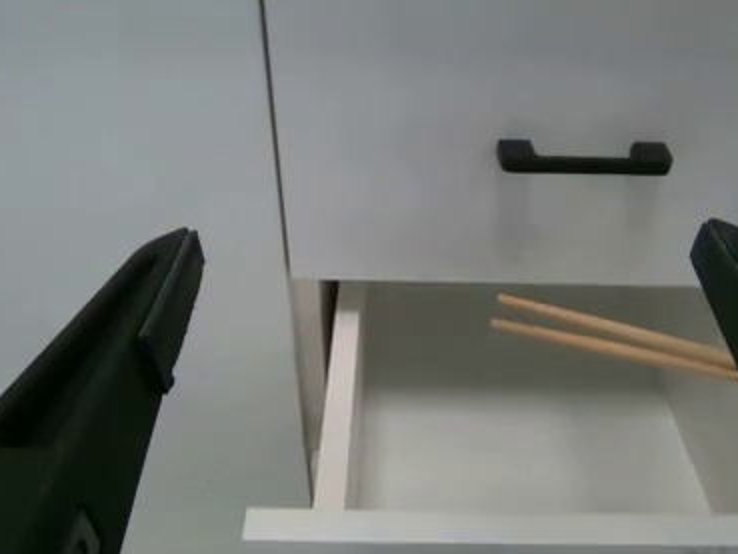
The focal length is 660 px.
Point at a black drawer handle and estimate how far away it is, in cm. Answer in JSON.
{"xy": [649, 161], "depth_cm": 38.3}
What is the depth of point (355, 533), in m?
0.320
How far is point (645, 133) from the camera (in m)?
0.389
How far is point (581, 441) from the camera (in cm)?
56.6
